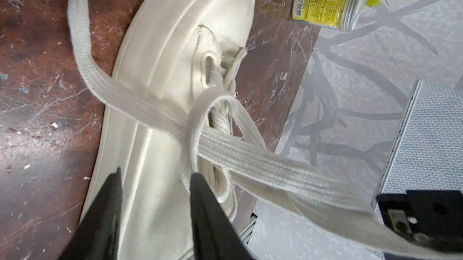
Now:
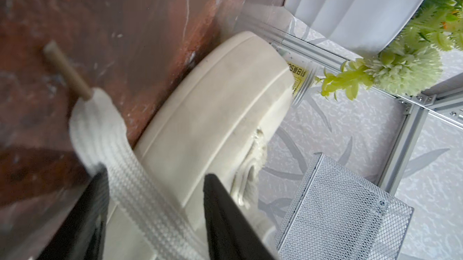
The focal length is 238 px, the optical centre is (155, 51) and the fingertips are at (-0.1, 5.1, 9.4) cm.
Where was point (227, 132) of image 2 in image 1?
[170, 31]
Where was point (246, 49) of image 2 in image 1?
out of view
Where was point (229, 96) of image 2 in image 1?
[171, 6]
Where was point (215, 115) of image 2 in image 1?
[160, 22]
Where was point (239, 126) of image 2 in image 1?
[179, 24]
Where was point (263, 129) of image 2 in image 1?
[208, 25]
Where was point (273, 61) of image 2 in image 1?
out of view
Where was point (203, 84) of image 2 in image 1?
[153, 4]
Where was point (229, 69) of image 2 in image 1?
out of view
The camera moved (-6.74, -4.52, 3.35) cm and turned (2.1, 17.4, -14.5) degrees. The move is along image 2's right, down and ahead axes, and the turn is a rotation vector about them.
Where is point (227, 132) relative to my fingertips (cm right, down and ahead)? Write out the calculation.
In image 1: (170, 31)
Lens distortion: small
Without the rotation = (170, 31) rotated by (-2.1, -17.4, 14.5) degrees = (101, 35)
Shift in x = 101 − 227 = -126 px
Pixels from centre = 101 − 155 = -54 px
Depth = (focal length × move right − pixels from centre × move ahead) / shift = (238 × (-6.74) − (-54) × 3.35) / (-126) = (-1604.12 − (-180.9)) / (-126) = -1423.22 / (-126) = 11.3 cm
Right of the camera ≈ 3.4 cm
Down from the camera ≈ 3.6 cm
Offset = (right, down, depth) − fingertips = (3.4, 3.6, 11.3) − (-0.1, 5.1, 9.4) = (3.5, -1.5, 1.9) cm
Between the fingers? no
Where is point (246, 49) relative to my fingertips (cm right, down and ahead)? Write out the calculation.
In image 1: out of view, so can't triangulate
Depth ≈ 13.6 cm
Right of the camera = (x − centre x) × depth / focal length = (246 − 155) × 13.6 / 238 = 5.2 cm
Down from the camera = (y − centre y) × depth / focal length = (49 − 51) × 13.6 / 238 = -0.1 cm
Offset = (right, down, depth) − fingertips = (5.2, -0.1, 13.6) − (-0.1, 5.1, 9.4) = (5.3, -5.2, 4.2) cm
Between the fingers? no
